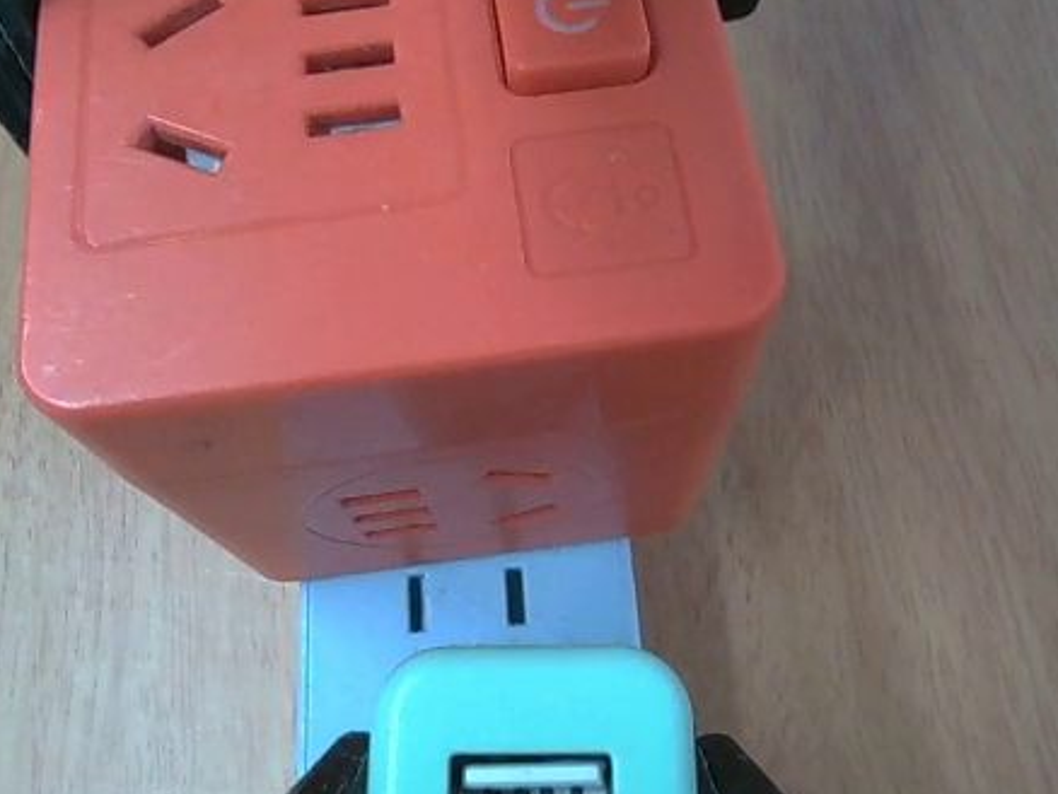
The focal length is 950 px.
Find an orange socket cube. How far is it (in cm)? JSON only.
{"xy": [402, 261], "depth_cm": 7.1}
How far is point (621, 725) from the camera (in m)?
0.072
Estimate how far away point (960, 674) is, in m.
0.144
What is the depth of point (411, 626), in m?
0.119
